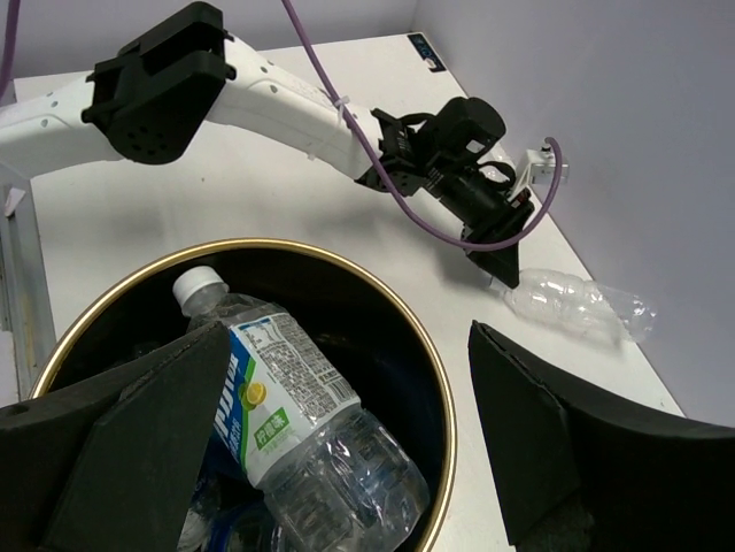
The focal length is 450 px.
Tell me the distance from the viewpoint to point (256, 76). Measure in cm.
38.5 cm
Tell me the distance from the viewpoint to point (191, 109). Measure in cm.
37.1 cm
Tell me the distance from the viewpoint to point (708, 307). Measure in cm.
53.2 cm
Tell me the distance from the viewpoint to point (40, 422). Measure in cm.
6.5 cm
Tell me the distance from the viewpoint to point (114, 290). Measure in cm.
25.2 cm
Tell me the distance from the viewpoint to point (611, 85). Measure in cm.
56.7 cm
